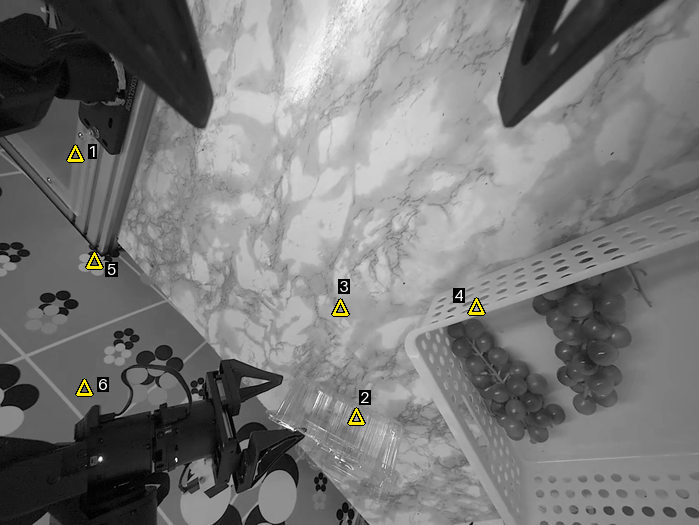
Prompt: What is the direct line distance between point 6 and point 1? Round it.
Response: 14 inches

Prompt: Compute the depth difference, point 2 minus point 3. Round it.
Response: 2 inches

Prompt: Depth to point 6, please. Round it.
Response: 18 inches

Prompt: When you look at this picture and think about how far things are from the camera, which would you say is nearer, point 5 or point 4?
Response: Point 4

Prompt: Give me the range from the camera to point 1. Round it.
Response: 19 inches

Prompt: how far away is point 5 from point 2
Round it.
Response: 22 inches

